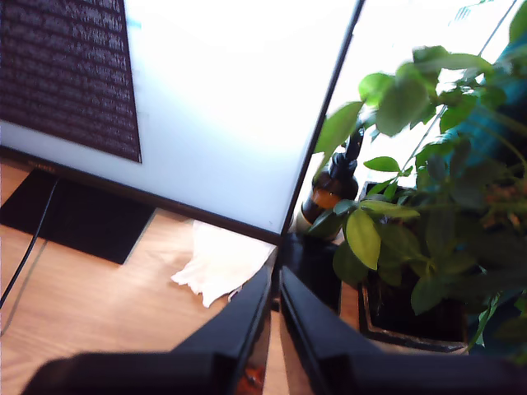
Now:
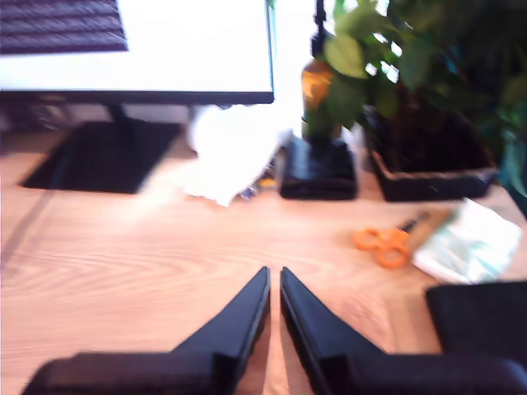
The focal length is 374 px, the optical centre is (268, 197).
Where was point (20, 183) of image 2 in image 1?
out of view
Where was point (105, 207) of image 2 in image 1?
[88, 278]
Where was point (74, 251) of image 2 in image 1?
[53, 337]
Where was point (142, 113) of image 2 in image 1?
hidden
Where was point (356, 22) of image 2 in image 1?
[384, 225]
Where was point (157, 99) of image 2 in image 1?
[160, 203]
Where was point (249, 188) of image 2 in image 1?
[236, 293]
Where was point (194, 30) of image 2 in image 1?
[216, 173]
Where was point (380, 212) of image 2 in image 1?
hidden
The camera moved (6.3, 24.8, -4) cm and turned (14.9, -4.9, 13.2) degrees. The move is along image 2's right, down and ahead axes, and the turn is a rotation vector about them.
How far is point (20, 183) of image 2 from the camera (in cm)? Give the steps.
Same point in image 1: out of view, so can't triangulate
Depth ≈ 52.9 cm
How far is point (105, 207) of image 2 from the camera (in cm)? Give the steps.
Same point in image 1: (88, 278)
Lens distortion: small
With the camera's turn undone = (88, 278) rotated by (-14.9, 4.9, -13.2) degrees = (145, 423)
Disparity in y = 423 - 207 = 216 px
Pixels from centre = 423 - 197 = 226 px
Depth = (focal length · move down - pixels from centre · move ahead) / disparity = (374 · 24.8 - 226 · (-4)) / 216 = (9275.2 - (-904)) / 216 = 10179.2 / 216 = 47.1 cm
